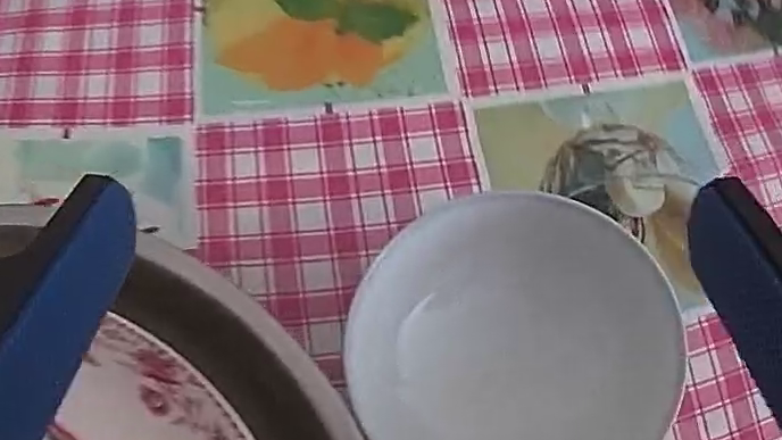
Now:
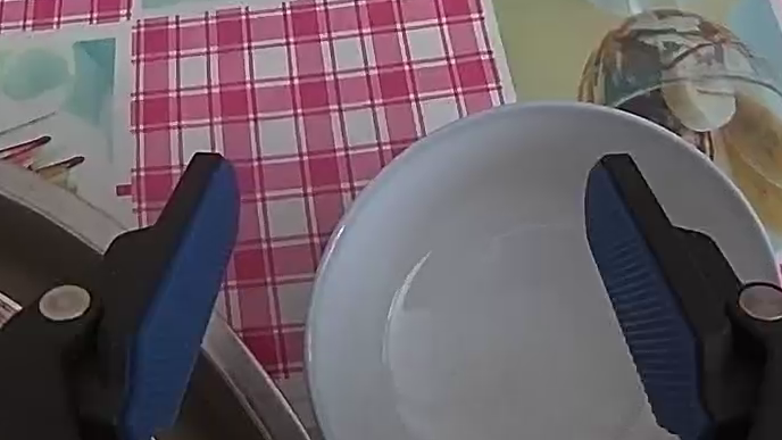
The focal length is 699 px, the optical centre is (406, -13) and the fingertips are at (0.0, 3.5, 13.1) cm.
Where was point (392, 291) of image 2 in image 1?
[400, 328]
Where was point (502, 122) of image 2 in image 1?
[482, 205]
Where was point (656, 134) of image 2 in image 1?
[600, 219]
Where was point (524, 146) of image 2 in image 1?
[499, 223]
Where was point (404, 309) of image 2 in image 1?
[409, 337]
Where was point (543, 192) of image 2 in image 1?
[516, 257]
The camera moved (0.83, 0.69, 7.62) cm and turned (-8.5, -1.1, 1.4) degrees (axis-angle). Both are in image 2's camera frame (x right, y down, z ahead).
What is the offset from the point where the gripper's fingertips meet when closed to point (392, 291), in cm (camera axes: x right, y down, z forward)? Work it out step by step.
Same point in image 1: (400, 328)
Lens distortion: too large to triangulate
Depth: about 16.4 cm
Right of the camera: about -0.4 cm
Down from the camera: about 7.6 cm
Offset = (right, down, depth) - fingertips = (-0.4, 7.6, 16.4) - (0.0, 3.5, 13.1) = (-0.4, 4.1, 3.3) cm
Is that point where the fingertips would close? no
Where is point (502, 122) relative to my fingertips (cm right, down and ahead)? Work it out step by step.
Same point in image 1: (482, 205)
Lens distortion: too large to triangulate
Depth: about 16.7 cm
Right of the camera = (x - centre x) * depth / focal length = (502 - 406) * 16.7 / 699 = 2.3 cm
Down from the camera = (y - centre y) * depth / focal length = (122 - (-13)) * 16.7 / 699 = 3.2 cm
Offset = (right, down, depth) - fingertips = (2.3, 3.2, 16.7) - (0.0, 3.5, 13.1) = (2.3, -0.3, 3.6) cm
Is that point where the fingertips would close? no
